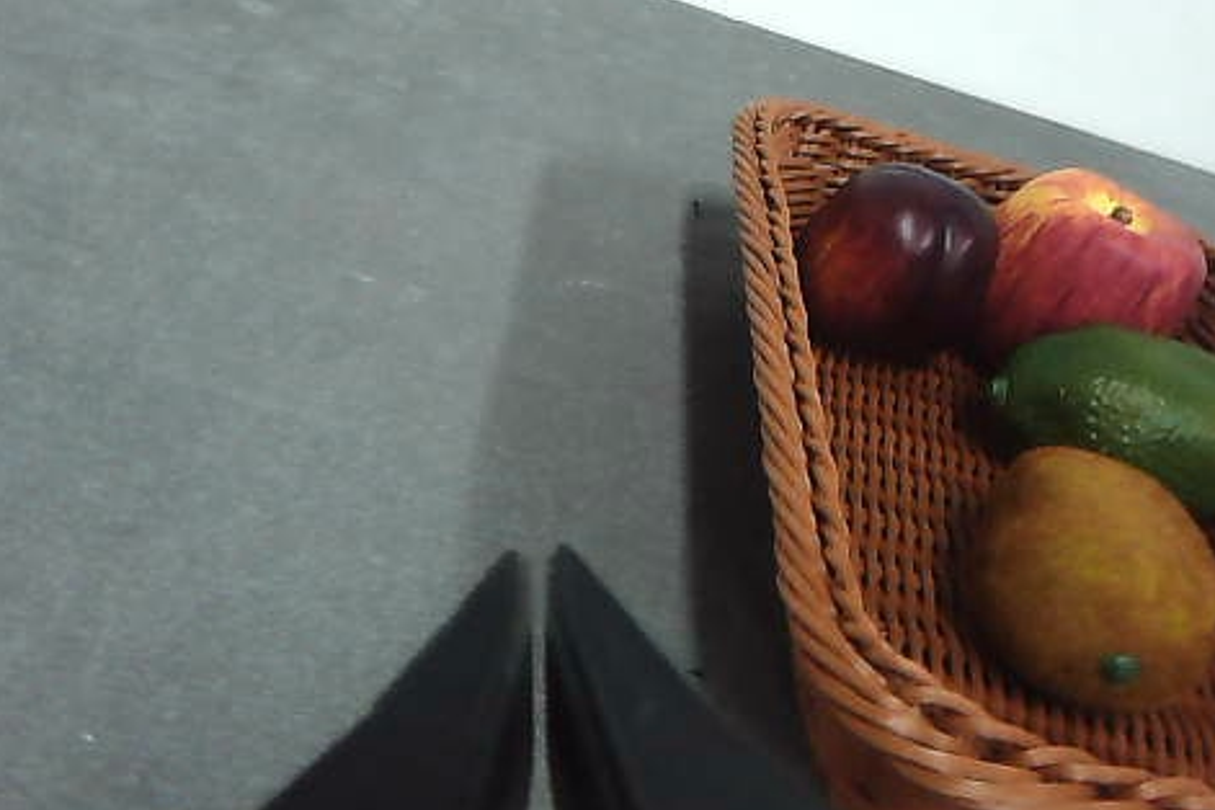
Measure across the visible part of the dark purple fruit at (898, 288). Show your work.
True size ≈ 6.3 cm
Opposite edges: (898, 163), (898, 357)
Apparent size = 357 − 163 = 194 px
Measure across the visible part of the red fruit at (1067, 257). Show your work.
True size ≈ 6.7 cm
Opposite edges: (993, 267), (1200, 241)
Apparent size = √((1200 − 993)² + (267 − 241)²) = 209 px
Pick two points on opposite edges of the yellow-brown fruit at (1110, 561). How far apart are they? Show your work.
True size ≈ 6.1 cm
Opposite edges: (1046, 690), (1152, 477)
Apparent size = √((1152 − 1046)² + (690 − 477)²) = 238 px
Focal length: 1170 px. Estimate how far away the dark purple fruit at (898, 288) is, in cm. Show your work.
Distance = focal length × true size / apparent size = 1170 × 6.3 / 194 = 38.0 cm
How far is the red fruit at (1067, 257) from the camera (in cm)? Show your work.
Distance = focal length × true size / apparent size = 1170 × 6.7 / 209 = 37.5 cm
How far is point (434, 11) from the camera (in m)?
0.598
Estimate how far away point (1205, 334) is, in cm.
41.1
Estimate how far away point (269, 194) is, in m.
0.400
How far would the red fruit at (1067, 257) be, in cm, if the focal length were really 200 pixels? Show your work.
Distance = focal length × true size / apparent size = 200 × 6.7 / 209 = 6.4 cm
